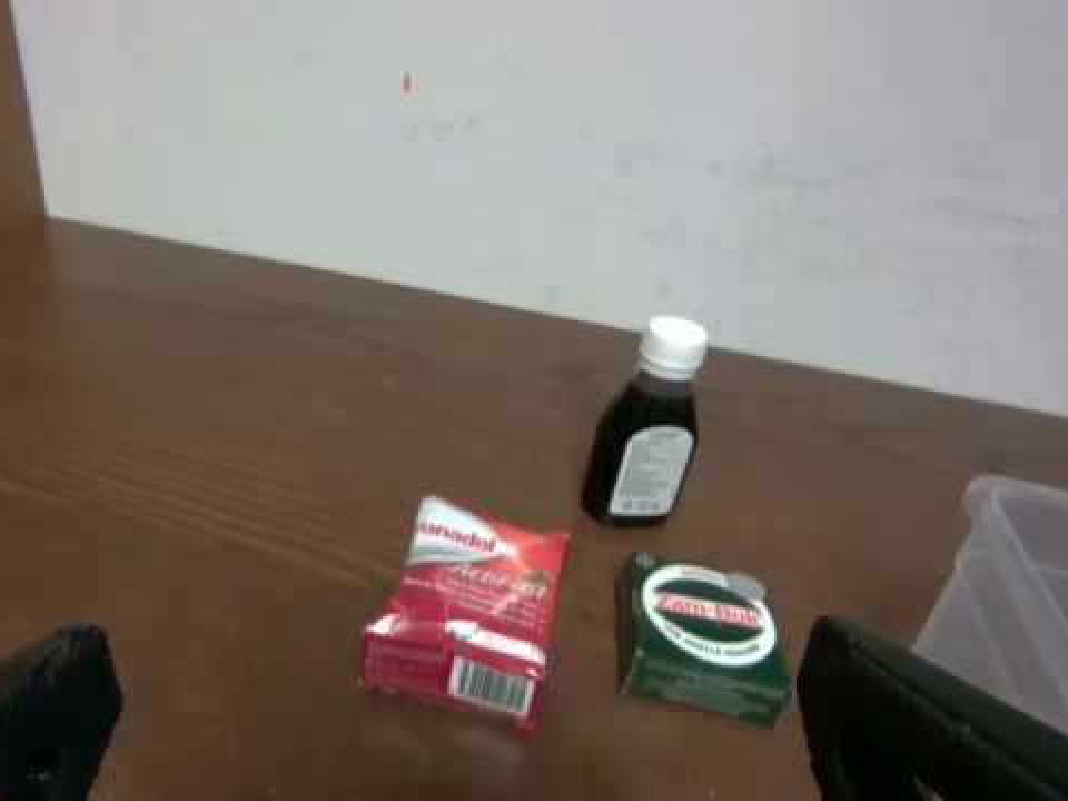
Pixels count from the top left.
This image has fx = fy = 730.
Measured lengthwise in real life, which is shorter, the red Panadol packet or the white cap seen at (675,337)?
Answer:
white cap
answer left or right: which way must the green Zam-Buk box seen at (699,648) move to be horizontally centred in the image?
Answer:
left
To reach the red Panadol packet, which way would the white cap seen at (675,337) need to slide across the image, right or left?
Answer:
left
The white cap seen at (675,337) stays put while the container seen at (1037,626) is moved to it. Is that move closer to the camera or farther from the camera?
Answer:
farther
